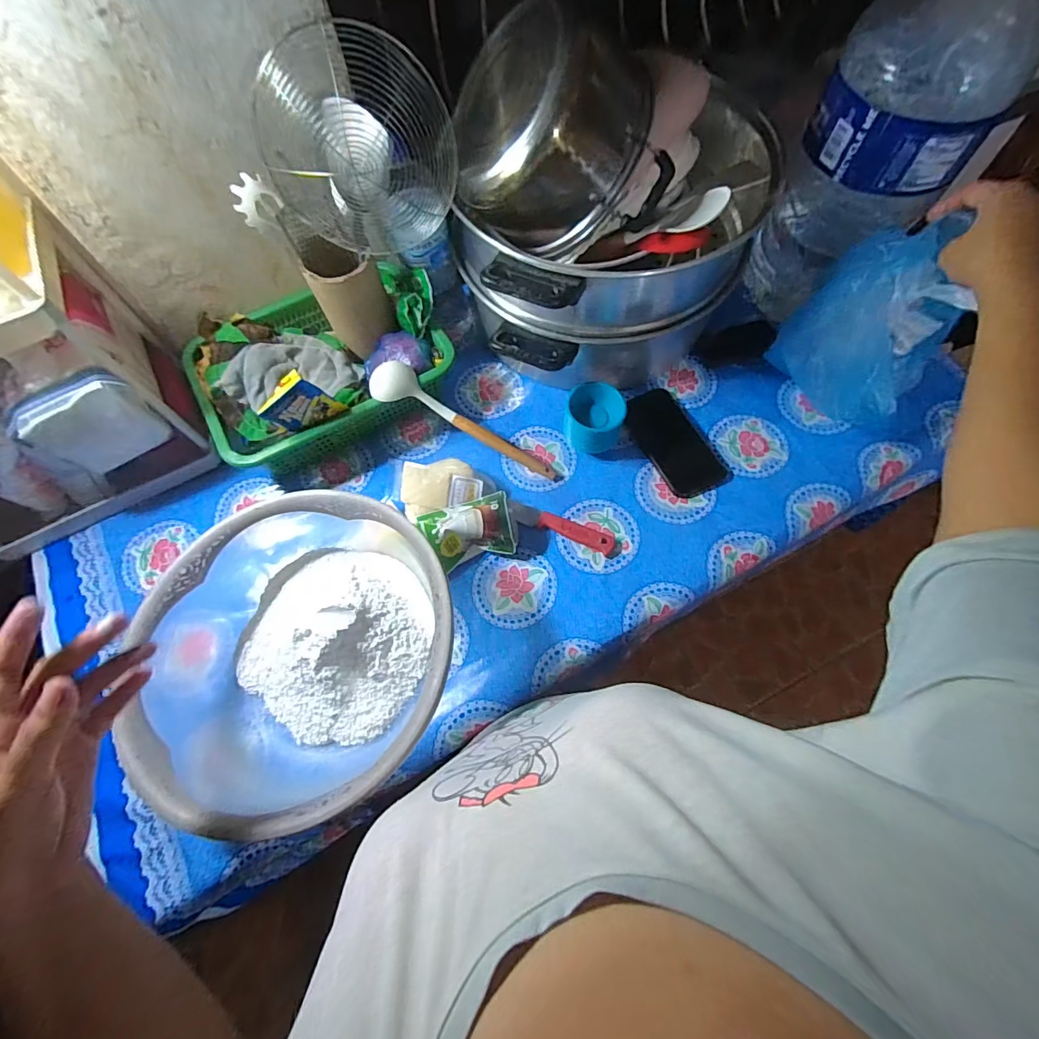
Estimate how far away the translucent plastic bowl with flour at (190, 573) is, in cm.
48.1
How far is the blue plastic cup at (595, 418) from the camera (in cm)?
61.7
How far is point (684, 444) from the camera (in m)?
0.619
